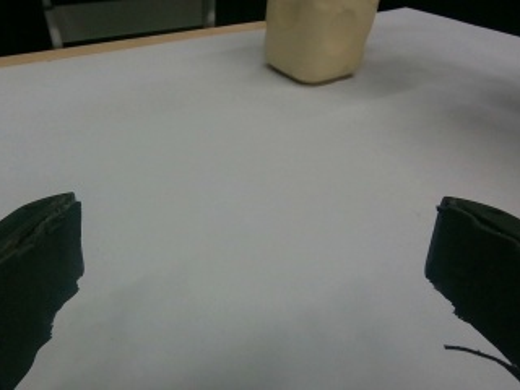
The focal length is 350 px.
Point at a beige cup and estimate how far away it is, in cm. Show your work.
Location: (317, 28)
Opposite edges: (265, 42), (364, 42)
Span in pixels = 364 - 265 = 99 px
True span ≈ 9.5 cm
Distance from the camera = focal length * true span / span in pixels = 350 * 9.5 / 99 = 33.6 cm
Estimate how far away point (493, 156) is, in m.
0.260
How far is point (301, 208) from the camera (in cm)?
21.1
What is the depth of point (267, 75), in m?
0.364
